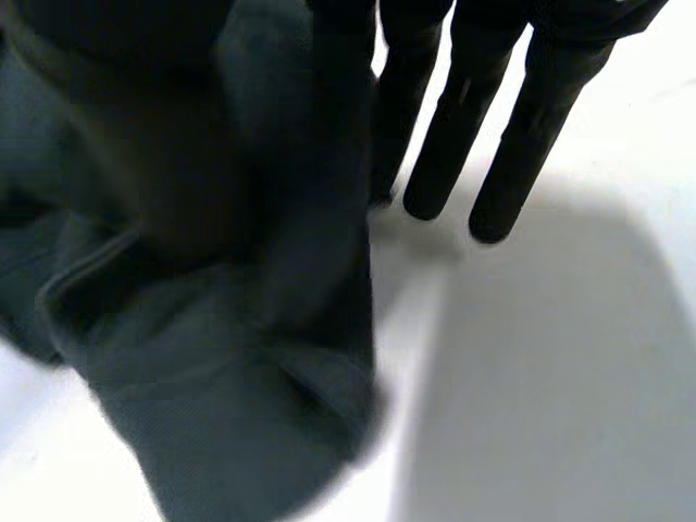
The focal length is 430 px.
The depth of the spot at pixel (651, 67) minus the depth of the spot at pixel (694, 195) comes out to 4.7 centimeters.
A string stretched from the spot at pixel (604, 120) to the spot at pixel (695, 115) would measure 3.6 centimeters.
The camera sees the spot at pixel (458, 436) at a depth of 15.9 centimeters.
Along the camera's viewing axis, the spot at pixel (695, 115) is 19.6 centimeters out.
Between the spot at pixel (458, 436) and the spot at pixel (601, 111), the distance is 17.5 centimeters.
The spot at pixel (694, 278) sits 16.4 centimeters from the camera.
Along the camera's viewing axis, the spot at pixel (601, 111) is 21.5 centimeters out.
The spot at pixel (604, 120) lies at roughly 21.2 centimeters from the camera.
